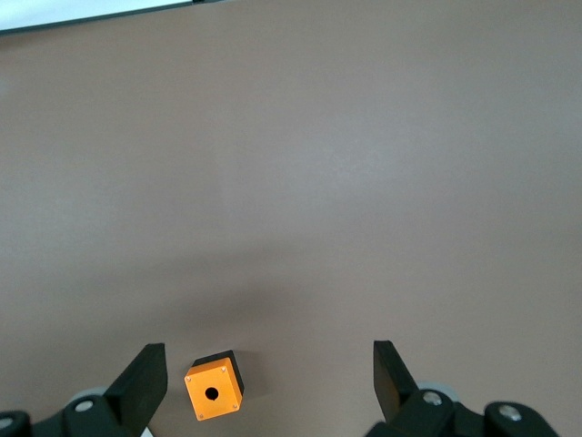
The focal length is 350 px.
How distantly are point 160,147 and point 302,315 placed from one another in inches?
15.00

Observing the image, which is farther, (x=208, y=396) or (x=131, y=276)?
(x=131, y=276)

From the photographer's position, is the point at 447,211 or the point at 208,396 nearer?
the point at 208,396

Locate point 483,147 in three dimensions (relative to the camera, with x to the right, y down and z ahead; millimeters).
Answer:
(327, -124, 600)

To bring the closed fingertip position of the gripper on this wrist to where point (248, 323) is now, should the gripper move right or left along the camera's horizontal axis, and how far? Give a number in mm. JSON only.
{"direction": "left", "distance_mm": 67}

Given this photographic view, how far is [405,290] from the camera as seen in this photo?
0.61m

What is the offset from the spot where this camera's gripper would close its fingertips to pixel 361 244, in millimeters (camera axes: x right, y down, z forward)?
(129, -17, 448)

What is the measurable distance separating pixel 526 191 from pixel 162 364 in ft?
2.15

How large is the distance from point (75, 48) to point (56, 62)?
39 millimetres

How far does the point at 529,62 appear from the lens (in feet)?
1.94

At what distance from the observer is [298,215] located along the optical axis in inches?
23.99

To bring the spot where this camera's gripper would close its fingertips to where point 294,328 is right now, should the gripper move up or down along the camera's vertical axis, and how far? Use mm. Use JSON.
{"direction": "down", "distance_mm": 131}

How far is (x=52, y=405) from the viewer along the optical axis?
0.63m

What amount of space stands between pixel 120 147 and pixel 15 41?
0.25 m

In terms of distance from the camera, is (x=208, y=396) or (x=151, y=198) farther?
(x=151, y=198)

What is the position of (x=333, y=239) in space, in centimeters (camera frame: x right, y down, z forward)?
(7.0, 3.4, 61.1)

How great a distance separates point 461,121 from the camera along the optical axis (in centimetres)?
59.8

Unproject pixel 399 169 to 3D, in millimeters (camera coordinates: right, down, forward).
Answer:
(183, -86, 604)

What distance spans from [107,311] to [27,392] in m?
0.21

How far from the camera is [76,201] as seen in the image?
24.00 inches

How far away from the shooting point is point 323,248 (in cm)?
61.2

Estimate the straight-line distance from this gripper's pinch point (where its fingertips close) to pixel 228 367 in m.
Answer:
0.46

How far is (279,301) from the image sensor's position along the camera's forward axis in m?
0.62

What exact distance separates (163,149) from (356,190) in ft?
1.12

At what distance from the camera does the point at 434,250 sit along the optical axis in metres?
0.61
